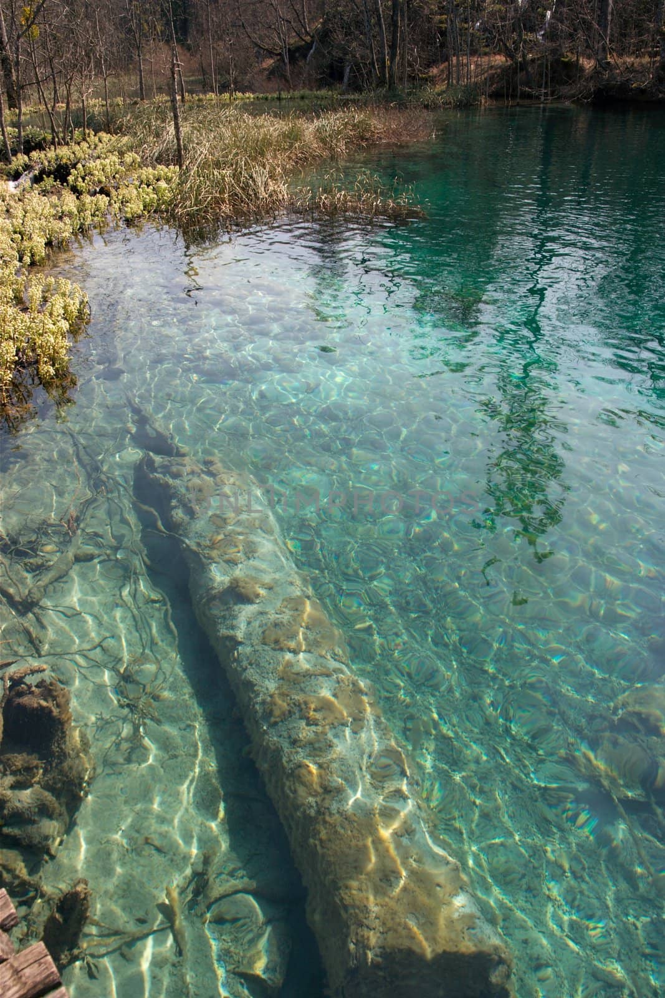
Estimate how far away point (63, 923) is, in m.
2.730
